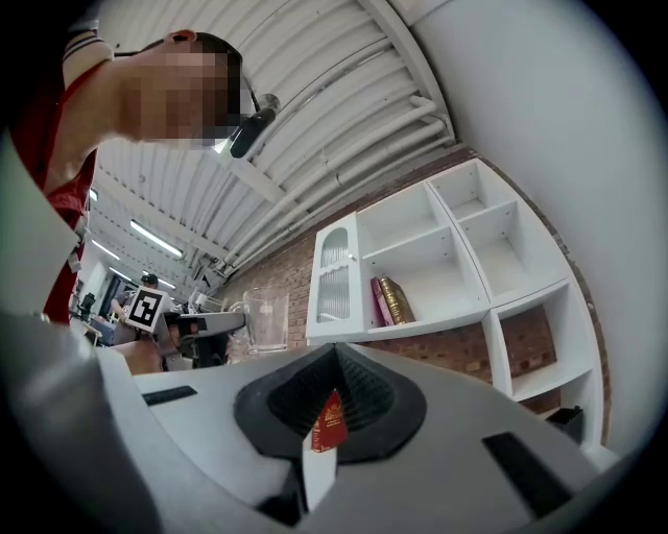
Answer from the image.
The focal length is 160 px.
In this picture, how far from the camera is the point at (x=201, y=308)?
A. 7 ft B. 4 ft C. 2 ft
A
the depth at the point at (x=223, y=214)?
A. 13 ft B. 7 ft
B
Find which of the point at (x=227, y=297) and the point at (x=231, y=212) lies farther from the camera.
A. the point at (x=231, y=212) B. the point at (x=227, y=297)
B
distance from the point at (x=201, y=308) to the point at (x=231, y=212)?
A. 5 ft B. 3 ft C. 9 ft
A
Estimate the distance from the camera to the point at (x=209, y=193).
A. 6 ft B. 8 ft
A
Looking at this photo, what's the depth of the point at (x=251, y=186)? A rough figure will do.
5 ft
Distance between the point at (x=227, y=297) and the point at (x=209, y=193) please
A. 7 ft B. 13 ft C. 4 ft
A
